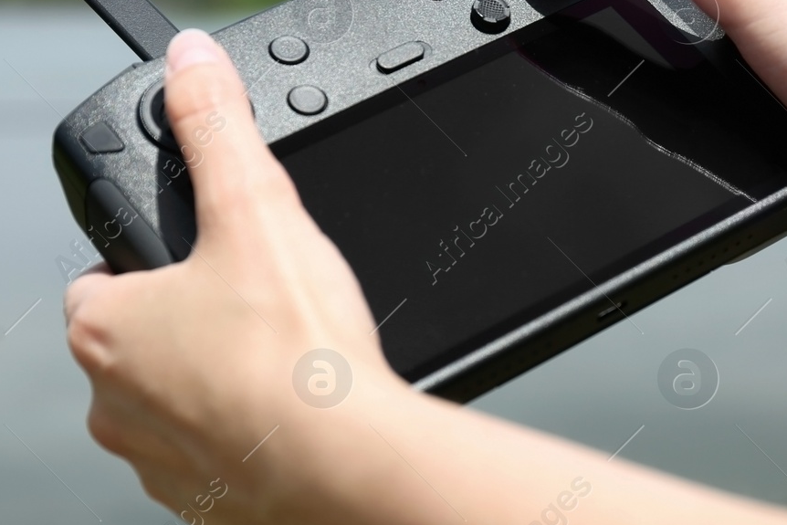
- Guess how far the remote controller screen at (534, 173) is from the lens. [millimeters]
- About 362 mm.
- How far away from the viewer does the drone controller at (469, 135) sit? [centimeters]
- About 36.8 cm.
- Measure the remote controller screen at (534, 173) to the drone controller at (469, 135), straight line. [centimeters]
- About 1.7 cm.
